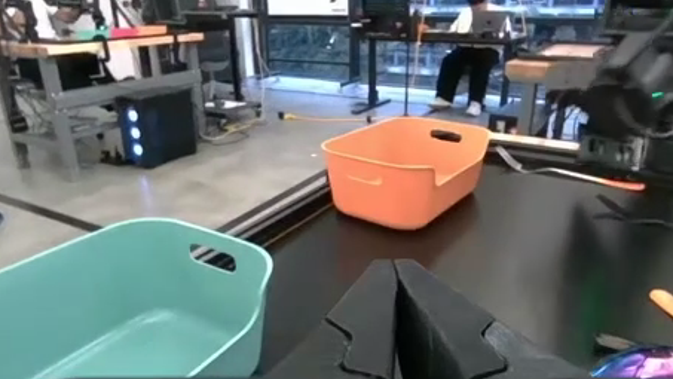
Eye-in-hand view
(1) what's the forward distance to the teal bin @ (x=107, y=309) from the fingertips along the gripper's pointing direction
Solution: 0.20 m.
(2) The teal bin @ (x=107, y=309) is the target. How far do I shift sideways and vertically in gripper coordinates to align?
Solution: Left 0.18 m, down 0.14 m.
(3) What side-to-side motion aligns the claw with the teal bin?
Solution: Left 0.18 m.
